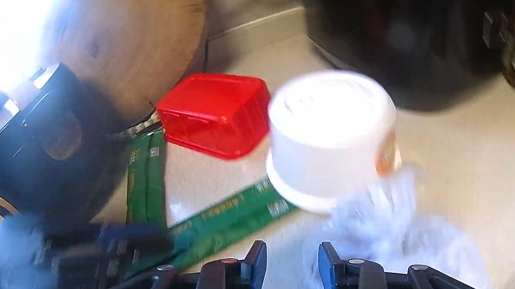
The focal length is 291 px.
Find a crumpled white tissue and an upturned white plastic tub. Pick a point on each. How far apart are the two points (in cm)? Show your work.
Crumpled white tissue: pixel (384, 228), depth: about 20.4 cm
Upturned white plastic tub: pixel (331, 135), depth: about 22.4 cm
Difference across the image: about 7.9 cm
Depth difference = 22.4 - 20.4 = 2.0 cm
Total distance = sqrt(difference across the image^2 + depth difference^2) = sqrt(7.9^2 + 2.0^2) = 8.1 cm
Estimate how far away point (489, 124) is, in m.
0.30
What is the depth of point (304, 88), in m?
0.27
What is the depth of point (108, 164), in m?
0.33
